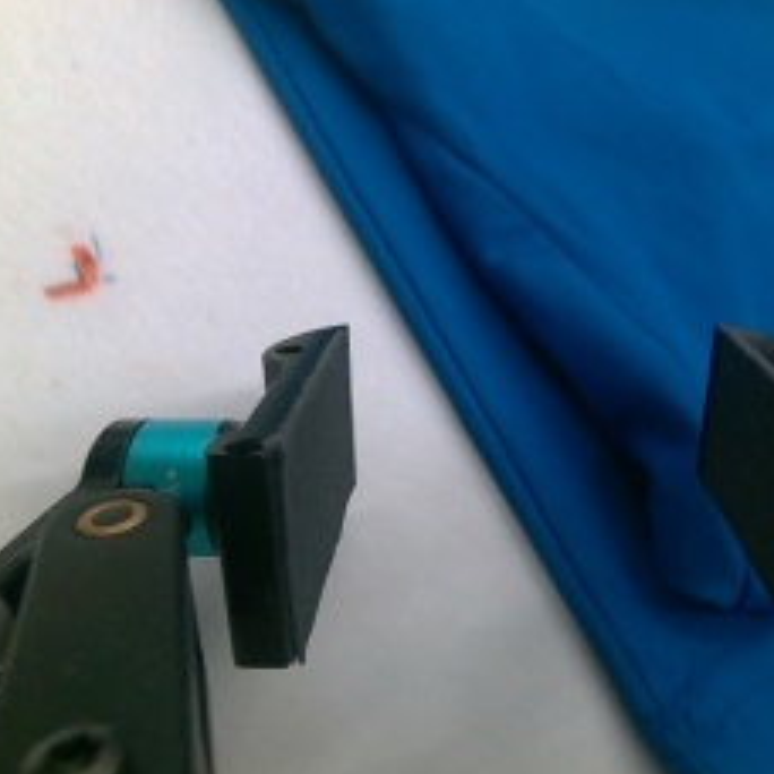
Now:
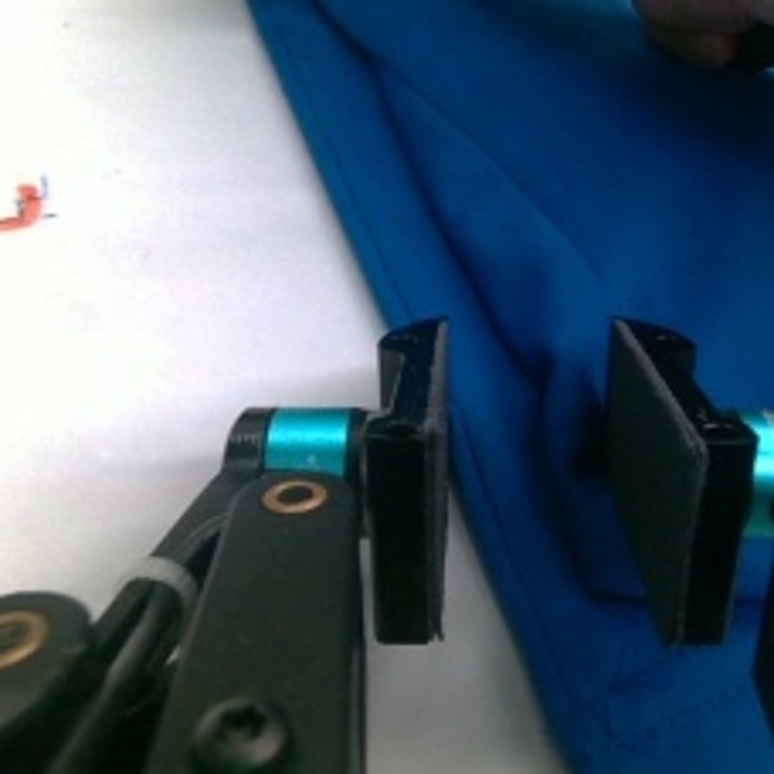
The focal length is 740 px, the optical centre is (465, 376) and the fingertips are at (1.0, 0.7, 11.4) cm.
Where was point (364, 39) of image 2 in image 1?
[378, 90]
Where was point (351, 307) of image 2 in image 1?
[403, 358]
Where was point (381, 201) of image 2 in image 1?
[414, 254]
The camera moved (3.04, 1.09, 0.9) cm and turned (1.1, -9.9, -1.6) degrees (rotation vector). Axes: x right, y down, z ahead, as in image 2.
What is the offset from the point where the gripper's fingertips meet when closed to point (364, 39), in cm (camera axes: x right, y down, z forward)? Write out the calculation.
Same point in image 1: (378, 90)
Lens distortion: small
With the camera's turn undone = (378, 90) rotated by (-1.1, 9.9, 1.6) degrees = (514, 107)
Parallax in x = 514 - 364 = 150 px
Pixels from centre = 514 - 465 = 49 px
Depth = (focal length × move right - pixels from centre × move ahead) / parallax = (740 × 3.04 - 49 × 0.9) / 150 = (2249.6 - 44.1) / 150 = 2205.5 / 150 = 14.7 cm
Right of the camera = (x - centre x) × depth / focal length = (364 - 465) × 14.7 / 740 = -2.0 cm
Down from the camera = (y - centre y) × depth / focal length = (39 - 376) × 14.7 / 740 = -6.7 cm
Offset = (right, down, depth) - fingertips = (-2.0, -6.7, 14.7) - (1.0, 0.7, 11.4) = (-3.0, -7.4, 3.3) cm
Is that point where the fingertips would close? no
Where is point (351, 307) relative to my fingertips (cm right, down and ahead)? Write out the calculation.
Same point in image 1: (403, 358)
Lens distortion: small
With the camera's turn undone = (403, 358) rotated by (-1.1, 9.9, 1.6) degrees = (531, 372)
Parallax in x = 531 - 351 = 180 px
Pixels from centre = 531 - 465 = 66 px
Depth = (focal length × move right - pixels from centre × move ahead) / parallax = (740 × 3.04 - 66 × 0.9) / 180 = (2249.6 - 59.4) / 180 = 2190.2 / 180 = 12.2 cm
Right of the camera = (x - centre x) × depth / focal length = (351 - 465) × 12.2 / 740 = -1.9 cm
Down from the camera = (y - centre y) × depth / focal length = (307 - 376) × 12.2 / 740 = -1.1 cm
Offset = (right, down, depth) - fingertips = (-1.9, -1.1, 12.2) - (1.0, 0.7, 11.4) = (-2.9, -1.8, 0.8) cm
Is that point where the fingertips would close? maybe
